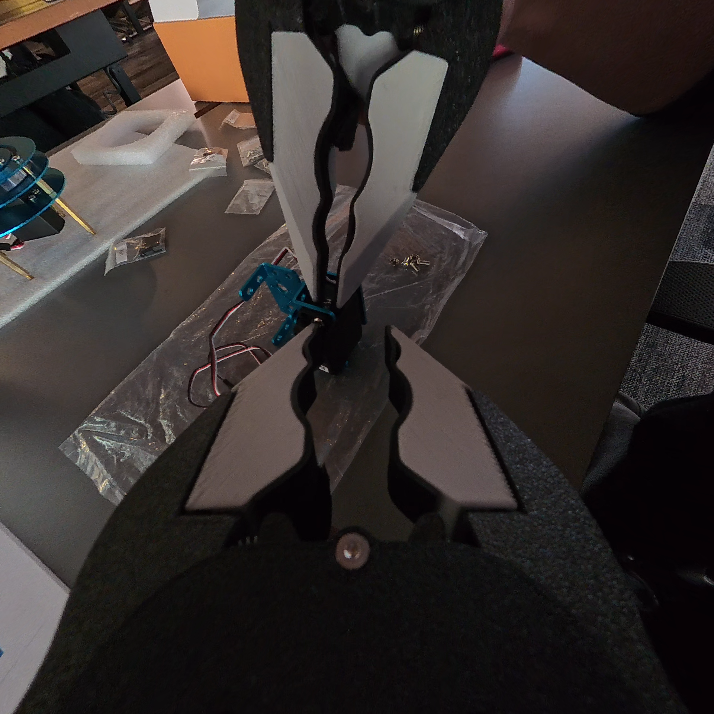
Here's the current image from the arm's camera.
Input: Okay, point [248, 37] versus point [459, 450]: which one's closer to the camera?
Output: Point [459, 450].
